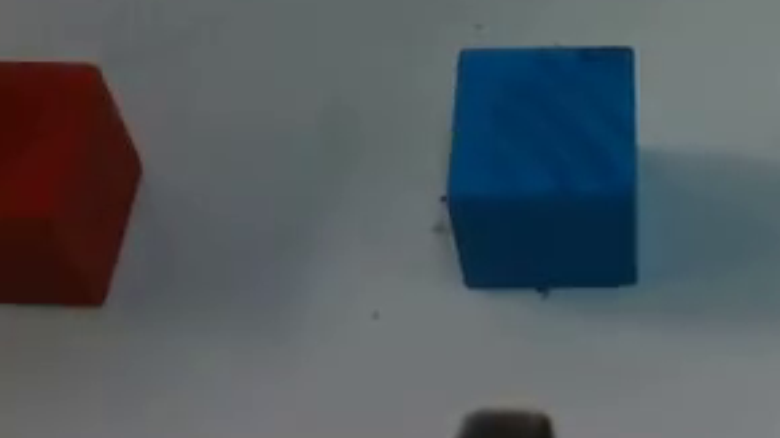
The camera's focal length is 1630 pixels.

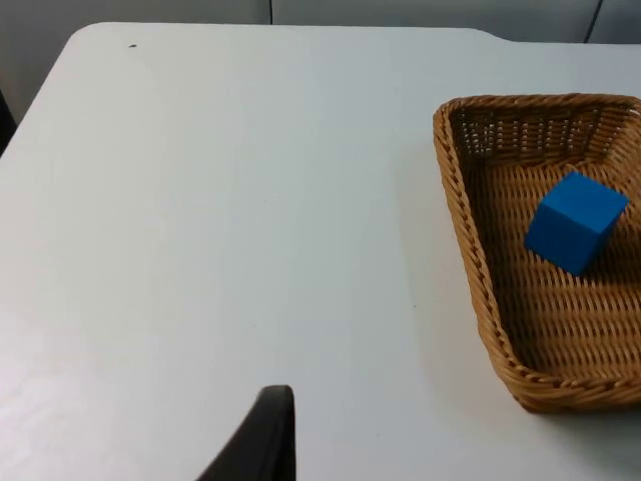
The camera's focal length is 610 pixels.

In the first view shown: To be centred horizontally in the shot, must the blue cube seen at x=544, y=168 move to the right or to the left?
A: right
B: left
B: left
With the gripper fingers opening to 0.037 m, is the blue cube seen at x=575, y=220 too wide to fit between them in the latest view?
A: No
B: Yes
B: Yes
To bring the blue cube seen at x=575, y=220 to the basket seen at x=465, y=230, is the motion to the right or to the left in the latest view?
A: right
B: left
B: left
